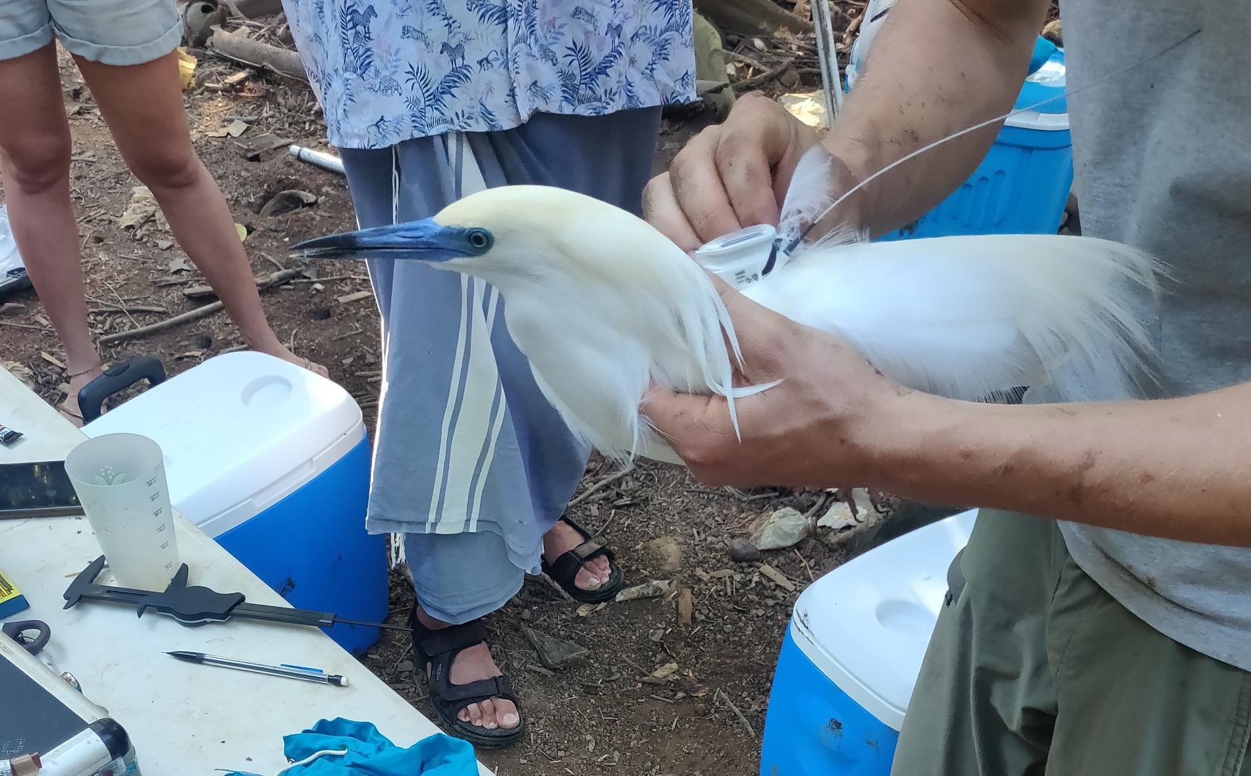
Between the plastic measuring cup and the thin antenna wire, the physically larger object is the thin antenna wire.
Measured along its longest side, the black object on table near column 198, row 603 is about 9.7 in.
For the blue and white cooler near column 270, row 479, the width is 12.5 in.
The plastic measuring cup is approximately 2.5 in in width.
